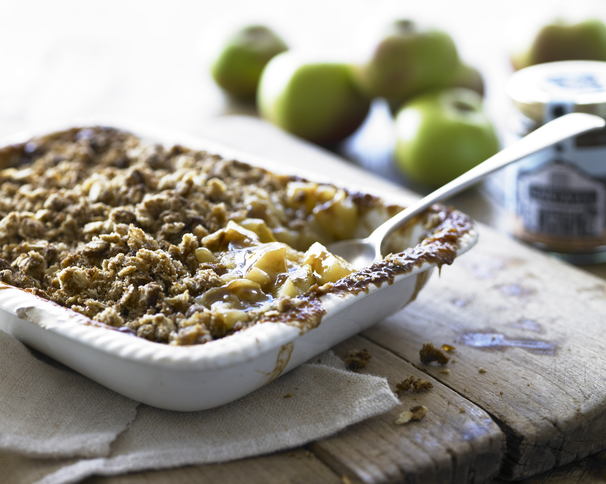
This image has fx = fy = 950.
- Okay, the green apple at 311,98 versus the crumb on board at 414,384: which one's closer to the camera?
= crumb on board
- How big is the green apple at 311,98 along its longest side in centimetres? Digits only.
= 8.5
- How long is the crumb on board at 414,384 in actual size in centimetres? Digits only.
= 1.6
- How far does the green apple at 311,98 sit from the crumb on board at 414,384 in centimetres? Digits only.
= 34.9
